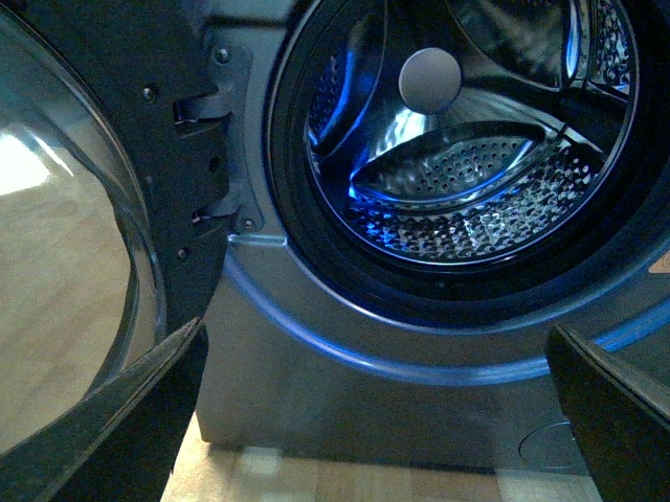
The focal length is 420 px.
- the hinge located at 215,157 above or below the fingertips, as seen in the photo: above
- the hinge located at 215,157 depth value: 32.8 cm
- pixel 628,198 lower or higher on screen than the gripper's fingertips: higher
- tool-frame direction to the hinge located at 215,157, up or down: down
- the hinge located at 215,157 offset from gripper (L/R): left by 10.4 cm
